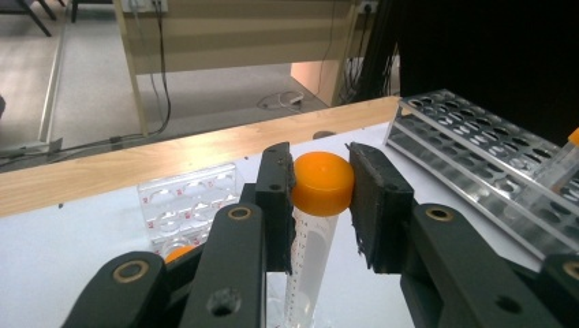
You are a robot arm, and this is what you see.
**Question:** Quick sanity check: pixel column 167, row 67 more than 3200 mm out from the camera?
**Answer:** no

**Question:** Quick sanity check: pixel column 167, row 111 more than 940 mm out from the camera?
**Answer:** yes

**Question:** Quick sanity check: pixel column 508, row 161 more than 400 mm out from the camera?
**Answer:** no

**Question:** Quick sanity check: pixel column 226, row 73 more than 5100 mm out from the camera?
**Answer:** no

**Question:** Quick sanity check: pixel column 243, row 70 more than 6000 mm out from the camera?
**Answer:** no

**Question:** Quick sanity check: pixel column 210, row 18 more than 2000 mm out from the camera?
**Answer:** no

